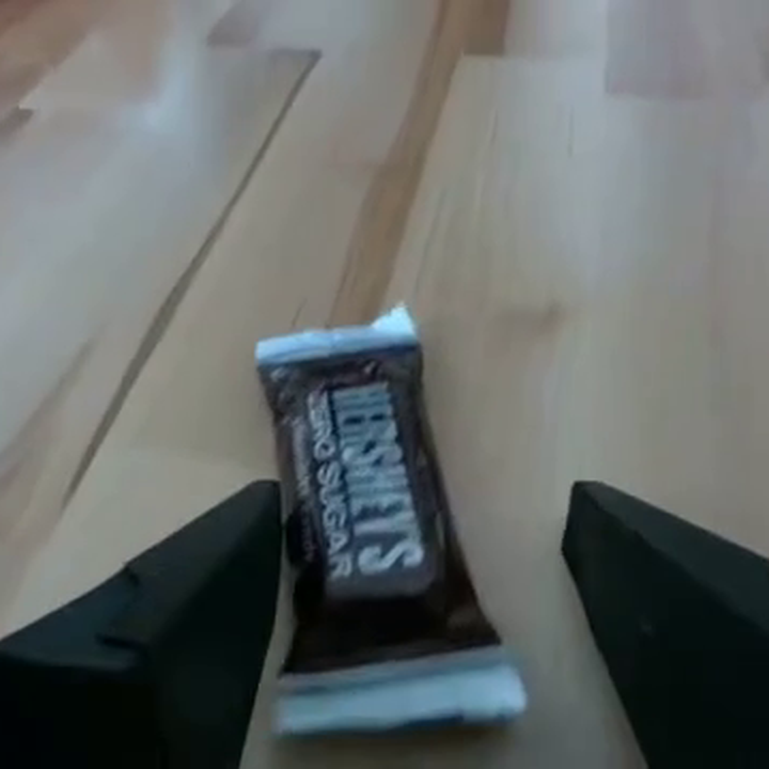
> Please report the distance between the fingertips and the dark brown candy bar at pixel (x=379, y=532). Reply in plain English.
The dark brown candy bar at pixel (x=379, y=532) is located 0.4 in from the end effector's fingertips.
